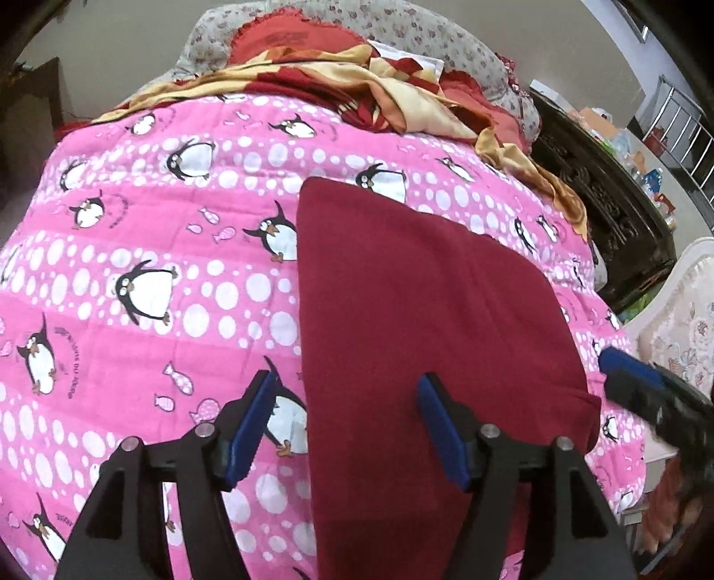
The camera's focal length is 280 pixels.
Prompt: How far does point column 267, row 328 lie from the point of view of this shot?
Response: approximately 17.9 cm

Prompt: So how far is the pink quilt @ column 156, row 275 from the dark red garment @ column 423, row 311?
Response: approximately 18.8 cm

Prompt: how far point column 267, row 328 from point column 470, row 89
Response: approximately 100.6 cm

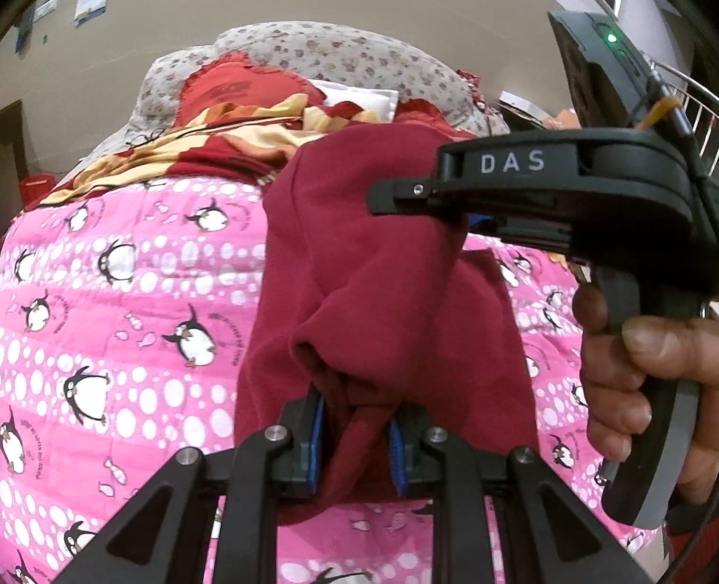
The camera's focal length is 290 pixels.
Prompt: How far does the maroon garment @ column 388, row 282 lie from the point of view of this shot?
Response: approximately 9.2 cm

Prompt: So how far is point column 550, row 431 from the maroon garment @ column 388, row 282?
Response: approximately 32.6 cm

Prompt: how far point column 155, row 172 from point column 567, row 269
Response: approximately 74.9 cm

